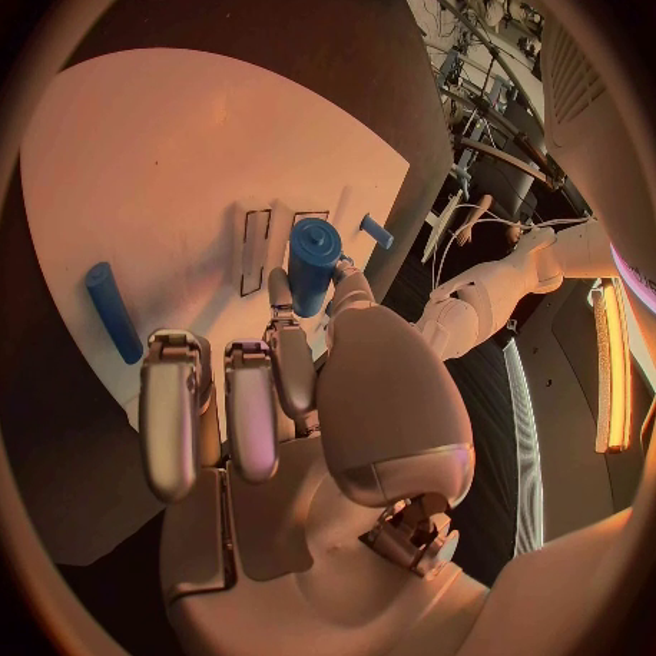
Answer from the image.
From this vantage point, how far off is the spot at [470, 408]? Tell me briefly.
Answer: Around 1.381 meters.
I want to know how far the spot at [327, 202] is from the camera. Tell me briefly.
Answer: I'd say 0.165 meters.
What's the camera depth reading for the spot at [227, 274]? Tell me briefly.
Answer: Looks like 0.126 meters.
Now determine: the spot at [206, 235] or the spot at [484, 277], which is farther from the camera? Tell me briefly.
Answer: The spot at [484, 277] is more distant.
